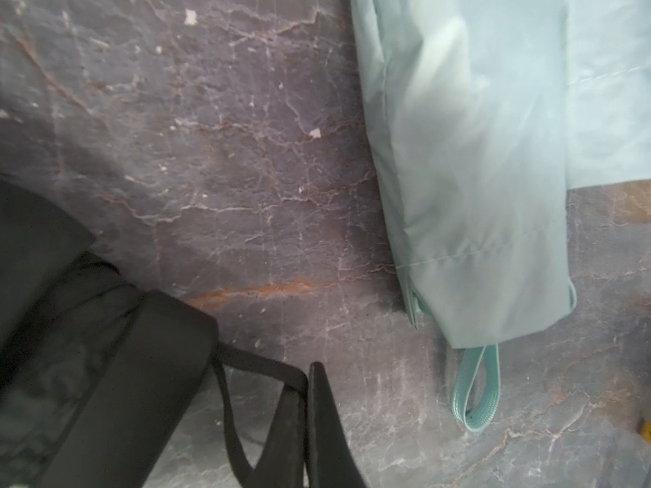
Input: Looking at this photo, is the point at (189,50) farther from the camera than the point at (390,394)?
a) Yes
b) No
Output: b
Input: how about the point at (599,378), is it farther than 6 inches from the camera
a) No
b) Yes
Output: b
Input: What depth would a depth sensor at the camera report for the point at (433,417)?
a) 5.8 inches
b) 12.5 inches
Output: a
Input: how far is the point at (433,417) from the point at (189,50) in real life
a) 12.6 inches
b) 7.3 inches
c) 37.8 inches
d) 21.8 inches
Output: b
